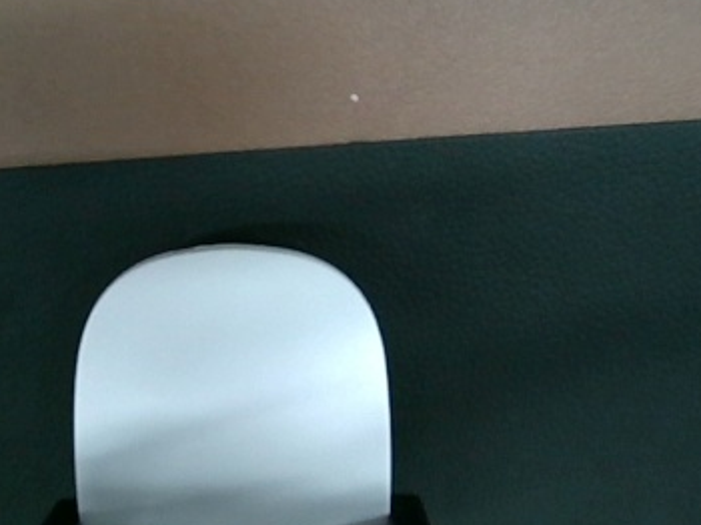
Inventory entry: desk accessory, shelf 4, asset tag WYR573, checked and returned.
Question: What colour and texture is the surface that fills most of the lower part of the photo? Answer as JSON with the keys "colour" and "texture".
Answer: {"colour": "dark green", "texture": "finely grained, like leather"}

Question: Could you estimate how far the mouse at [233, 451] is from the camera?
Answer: The depth is 140 mm.

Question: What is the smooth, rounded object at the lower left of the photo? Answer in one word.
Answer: Mouse

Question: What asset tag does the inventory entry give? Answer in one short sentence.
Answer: The asset tag is WYR573.

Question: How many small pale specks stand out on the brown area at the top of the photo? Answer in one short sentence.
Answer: There is one small pale speck.

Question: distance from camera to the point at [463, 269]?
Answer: Its depth is about 161 mm.

